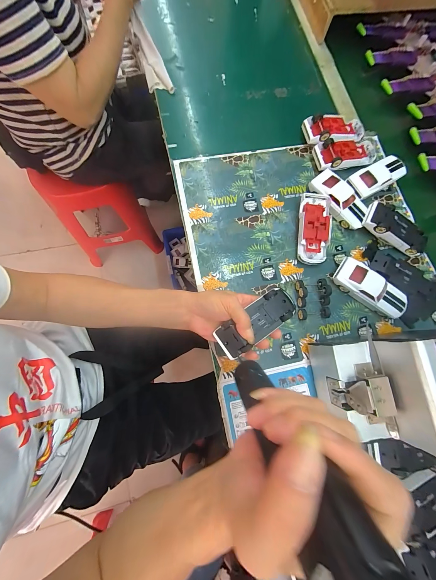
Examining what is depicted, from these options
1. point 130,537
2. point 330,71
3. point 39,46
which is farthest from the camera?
point 330,71

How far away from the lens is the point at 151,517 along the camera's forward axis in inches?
9.18

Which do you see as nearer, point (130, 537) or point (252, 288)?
point (130, 537)

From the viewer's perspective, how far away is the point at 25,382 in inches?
11.21

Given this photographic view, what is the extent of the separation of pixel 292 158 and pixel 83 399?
2.063 feet

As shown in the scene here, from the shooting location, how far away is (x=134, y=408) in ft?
1.495

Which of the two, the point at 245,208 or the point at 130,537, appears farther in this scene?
the point at 245,208

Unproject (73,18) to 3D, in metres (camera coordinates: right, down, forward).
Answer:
(-0.276, -0.520, 0.415)

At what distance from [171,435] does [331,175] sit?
0.624 meters

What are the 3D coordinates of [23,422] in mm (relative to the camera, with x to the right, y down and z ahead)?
(-234, 159, 261)

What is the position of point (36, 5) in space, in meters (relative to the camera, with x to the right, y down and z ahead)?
(-0.294, -0.460, 0.351)

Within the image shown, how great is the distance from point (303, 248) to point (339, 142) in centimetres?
24.1

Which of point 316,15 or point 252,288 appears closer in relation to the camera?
point 252,288

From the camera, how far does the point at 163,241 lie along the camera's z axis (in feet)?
3.812

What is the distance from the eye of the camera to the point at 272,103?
1.621 feet

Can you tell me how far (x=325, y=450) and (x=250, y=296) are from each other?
25.1cm

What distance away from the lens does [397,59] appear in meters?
0.515

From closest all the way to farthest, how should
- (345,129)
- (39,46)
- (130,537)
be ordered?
(130,537), (39,46), (345,129)

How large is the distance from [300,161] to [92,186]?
0.632 meters

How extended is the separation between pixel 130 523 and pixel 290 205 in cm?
53.1

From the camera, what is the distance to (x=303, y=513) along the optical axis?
9.2cm

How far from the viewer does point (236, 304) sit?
0.302m

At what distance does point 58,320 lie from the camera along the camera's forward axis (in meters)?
0.354
